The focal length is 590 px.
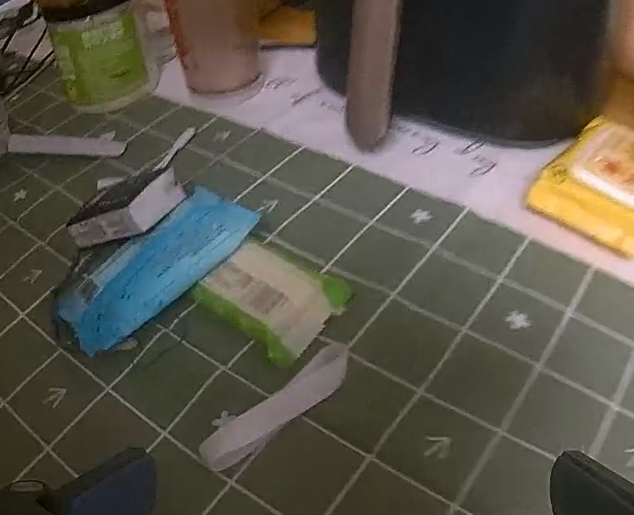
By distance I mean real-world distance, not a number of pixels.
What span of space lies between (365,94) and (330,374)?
7.96 inches

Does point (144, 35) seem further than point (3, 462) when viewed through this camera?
Yes

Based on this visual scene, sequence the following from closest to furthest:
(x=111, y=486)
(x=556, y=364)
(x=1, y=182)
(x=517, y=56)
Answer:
(x=111, y=486) < (x=556, y=364) < (x=517, y=56) < (x=1, y=182)

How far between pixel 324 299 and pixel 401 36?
0.217 m

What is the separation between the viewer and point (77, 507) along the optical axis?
0.094 metres

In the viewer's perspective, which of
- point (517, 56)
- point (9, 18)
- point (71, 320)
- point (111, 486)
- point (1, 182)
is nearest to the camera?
point (111, 486)

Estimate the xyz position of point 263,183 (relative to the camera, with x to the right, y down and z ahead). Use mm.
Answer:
(-40, -55, 449)

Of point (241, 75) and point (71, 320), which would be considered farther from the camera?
point (241, 75)

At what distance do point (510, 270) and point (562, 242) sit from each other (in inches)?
1.98

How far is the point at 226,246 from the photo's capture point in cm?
35.2

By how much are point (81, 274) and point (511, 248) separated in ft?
0.945

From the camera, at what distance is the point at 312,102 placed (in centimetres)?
53.2

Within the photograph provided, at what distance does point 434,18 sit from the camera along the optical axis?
1.340 ft

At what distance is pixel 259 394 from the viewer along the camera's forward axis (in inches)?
12.40

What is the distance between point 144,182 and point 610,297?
0.998 ft

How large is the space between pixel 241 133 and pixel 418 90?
0.151 meters

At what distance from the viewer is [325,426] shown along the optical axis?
11.77 inches

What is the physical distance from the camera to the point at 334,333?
13.46 inches

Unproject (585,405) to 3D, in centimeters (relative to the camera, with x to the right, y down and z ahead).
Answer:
(14.3, 7.7, 29.4)

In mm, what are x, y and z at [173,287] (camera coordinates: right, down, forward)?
(-82, 16, 339)

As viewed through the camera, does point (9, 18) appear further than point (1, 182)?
Yes

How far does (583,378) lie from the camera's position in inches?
12.07

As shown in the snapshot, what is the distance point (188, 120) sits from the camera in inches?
20.66
